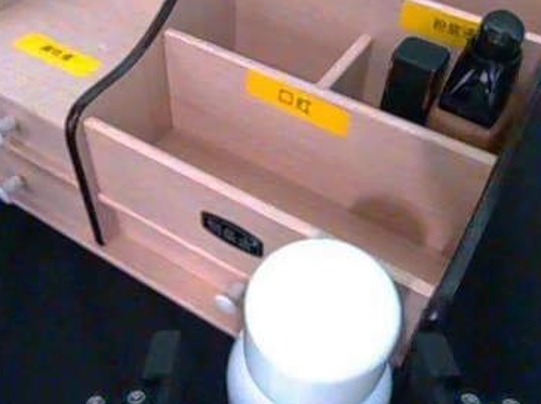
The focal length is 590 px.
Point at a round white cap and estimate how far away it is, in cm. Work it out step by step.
Pixel: (323, 305)
Edges: (245, 327), (399, 327)
Size in pixels = 399 - 245 = 154 px
True size ≈ 3.4 cm
Depth = focal length * true size / size in pixels = 590 * 3.4 / 154 = 13.0 cm
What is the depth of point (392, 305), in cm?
12.9
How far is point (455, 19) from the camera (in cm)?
25.5
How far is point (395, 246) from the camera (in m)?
0.265
